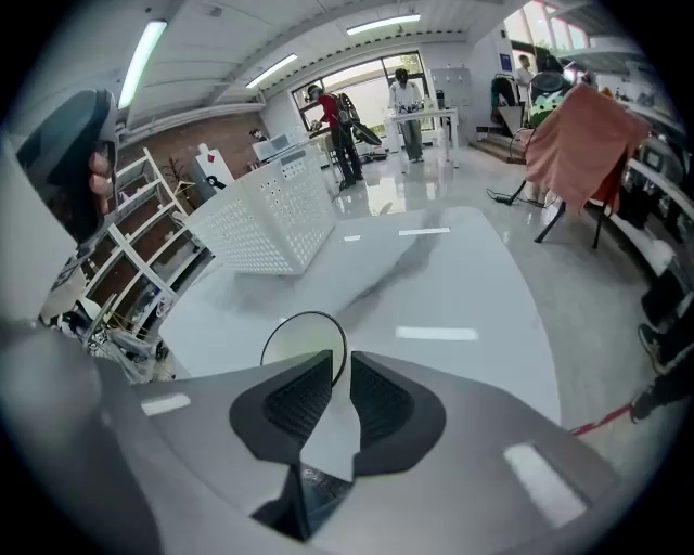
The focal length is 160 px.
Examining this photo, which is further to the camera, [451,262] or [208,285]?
[208,285]

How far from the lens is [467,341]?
0.511ft

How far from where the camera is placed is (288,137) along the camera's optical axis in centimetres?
178.6

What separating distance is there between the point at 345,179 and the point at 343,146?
0.469m

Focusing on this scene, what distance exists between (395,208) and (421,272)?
4.235 ft

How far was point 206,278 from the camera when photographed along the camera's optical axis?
1.724 ft

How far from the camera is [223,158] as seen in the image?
2.827 m

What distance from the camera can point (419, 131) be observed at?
2.016m

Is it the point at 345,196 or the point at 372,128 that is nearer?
the point at 345,196

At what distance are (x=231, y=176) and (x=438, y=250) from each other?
12.581 feet

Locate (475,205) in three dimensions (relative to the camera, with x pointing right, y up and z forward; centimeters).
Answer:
(104.5, 54.0, 107.1)

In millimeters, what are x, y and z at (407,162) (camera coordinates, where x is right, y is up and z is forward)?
(1073, 1944, 2480)

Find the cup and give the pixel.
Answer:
(293,341)

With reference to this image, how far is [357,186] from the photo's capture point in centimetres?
211.0

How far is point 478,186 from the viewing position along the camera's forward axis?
1.264 metres

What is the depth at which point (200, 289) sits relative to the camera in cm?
47.7

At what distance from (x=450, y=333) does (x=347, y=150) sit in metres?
2.602

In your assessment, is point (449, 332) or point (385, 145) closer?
point (449, 332)
